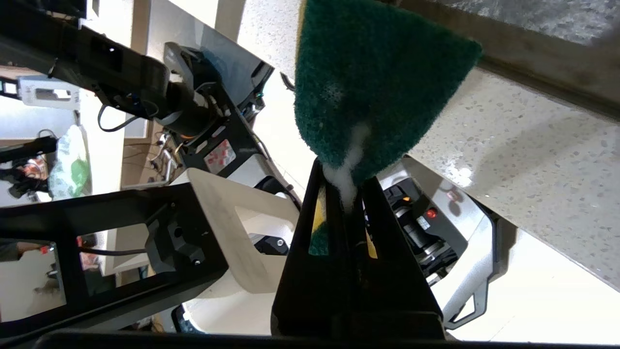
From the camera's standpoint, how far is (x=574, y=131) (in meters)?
0.23

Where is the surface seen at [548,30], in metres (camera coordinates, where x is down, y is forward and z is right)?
(-0.119, 0.253, 0.195)

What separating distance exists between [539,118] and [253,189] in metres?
0.31

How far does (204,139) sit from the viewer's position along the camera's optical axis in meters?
0.61

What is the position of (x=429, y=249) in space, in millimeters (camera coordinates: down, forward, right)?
(239, 1009, 386)

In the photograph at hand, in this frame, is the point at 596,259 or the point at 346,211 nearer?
the point at 346,211

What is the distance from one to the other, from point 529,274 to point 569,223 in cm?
97.5

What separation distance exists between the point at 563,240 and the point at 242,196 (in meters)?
0.31

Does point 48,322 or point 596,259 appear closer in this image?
point 48,322

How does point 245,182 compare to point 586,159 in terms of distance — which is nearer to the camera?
point 586,159

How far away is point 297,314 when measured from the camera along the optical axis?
7.1 cm

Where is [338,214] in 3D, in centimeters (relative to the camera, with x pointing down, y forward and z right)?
(1.2, 9.6, 0.9)

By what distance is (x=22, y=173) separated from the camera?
1.71m

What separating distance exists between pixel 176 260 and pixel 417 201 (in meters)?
0.89

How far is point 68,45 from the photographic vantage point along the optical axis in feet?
1.30

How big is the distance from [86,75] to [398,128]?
0.48 m

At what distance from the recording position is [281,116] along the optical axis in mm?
1806

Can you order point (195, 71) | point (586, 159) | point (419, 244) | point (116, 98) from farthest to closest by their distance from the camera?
point (195, 71), point (419, 244), point (116, 98), point (586, 159)

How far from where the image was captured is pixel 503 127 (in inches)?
10.42

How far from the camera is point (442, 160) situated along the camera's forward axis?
0.30 m

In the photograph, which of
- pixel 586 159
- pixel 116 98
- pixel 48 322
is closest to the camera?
pixel 48 322

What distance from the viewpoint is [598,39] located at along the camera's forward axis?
0.23 meters

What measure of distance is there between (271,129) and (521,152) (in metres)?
1.67
